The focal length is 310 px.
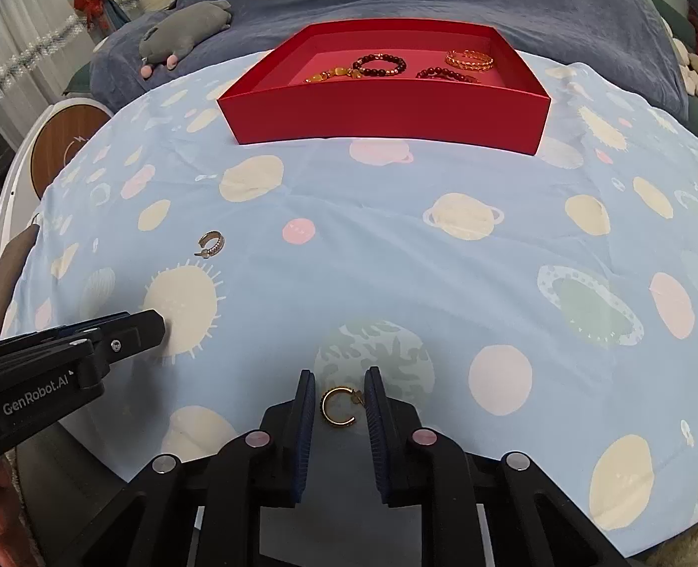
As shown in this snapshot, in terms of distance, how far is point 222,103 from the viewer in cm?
19.9

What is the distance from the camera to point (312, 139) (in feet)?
0.729

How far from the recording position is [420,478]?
6.0cm

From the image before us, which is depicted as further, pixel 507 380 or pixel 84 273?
pixel 84 273

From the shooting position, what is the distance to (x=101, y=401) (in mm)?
136

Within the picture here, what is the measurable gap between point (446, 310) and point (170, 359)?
0.145 meters

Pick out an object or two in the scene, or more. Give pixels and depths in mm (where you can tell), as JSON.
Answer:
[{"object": "grey plush toy", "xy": [184, 31]}, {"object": "gold hoop earring", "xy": [339, 406]}, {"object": "gold bangle", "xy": [470, 60]}, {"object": "red tray", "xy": [387, 114], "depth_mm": 191}, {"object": "silver hoop earring", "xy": [210, 244]}, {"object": "round wooden-topped stand", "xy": [64, 138]}]

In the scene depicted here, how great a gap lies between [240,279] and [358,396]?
90mm

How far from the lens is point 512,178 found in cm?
17.2

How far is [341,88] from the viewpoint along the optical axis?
0.179m

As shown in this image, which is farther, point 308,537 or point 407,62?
point 407,62

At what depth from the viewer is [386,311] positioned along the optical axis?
0.140m

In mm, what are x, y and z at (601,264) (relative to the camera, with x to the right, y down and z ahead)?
(145, -14, 133)

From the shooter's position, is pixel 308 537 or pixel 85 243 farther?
pixel 85 243

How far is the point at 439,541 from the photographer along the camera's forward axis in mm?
38

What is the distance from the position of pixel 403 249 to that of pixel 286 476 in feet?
0.395

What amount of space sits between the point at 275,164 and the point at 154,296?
4.93 inches

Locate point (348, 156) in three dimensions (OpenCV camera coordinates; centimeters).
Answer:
(0.0, -8.9, 20.2)
